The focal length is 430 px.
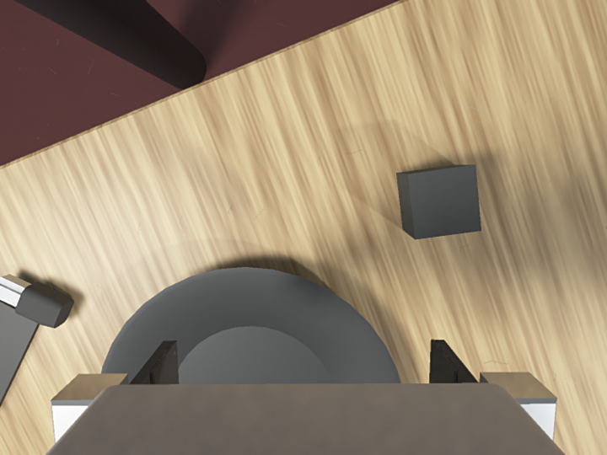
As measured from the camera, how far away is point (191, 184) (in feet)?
0.743

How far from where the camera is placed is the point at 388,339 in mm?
235

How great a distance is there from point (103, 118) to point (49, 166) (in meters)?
0.776

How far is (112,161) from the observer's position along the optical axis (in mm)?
226

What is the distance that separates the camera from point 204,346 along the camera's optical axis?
0.235m

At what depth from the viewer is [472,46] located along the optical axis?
0.212m

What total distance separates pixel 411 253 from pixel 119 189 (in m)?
0.157

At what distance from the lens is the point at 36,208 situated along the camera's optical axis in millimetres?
232

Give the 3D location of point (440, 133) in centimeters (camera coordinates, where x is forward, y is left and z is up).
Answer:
(21.8, -6.9, 4.7)

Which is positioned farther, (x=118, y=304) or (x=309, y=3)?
(x=309, y=3)

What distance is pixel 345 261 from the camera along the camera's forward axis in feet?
0.753

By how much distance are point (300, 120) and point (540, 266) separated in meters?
0.146

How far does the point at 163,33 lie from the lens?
64.8cm

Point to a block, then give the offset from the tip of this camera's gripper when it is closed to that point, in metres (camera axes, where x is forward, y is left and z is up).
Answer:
(439, 200), offset (0.037, -0.061, 0.061)

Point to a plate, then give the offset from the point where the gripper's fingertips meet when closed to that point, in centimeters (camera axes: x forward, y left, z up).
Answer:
[254,333], offset (7.7, 2.7, -0.7)

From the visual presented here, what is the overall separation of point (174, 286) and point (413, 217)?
0.121 m

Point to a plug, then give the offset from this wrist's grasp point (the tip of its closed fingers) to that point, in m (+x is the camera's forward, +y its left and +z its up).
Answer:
[36, 301], offset (0.067, 0.138, 0.011)

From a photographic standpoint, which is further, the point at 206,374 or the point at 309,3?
the point at 309,3

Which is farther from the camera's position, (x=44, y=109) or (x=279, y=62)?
(x=44, y=109)

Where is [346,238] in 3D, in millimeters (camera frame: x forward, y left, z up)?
(228, -22, -6)
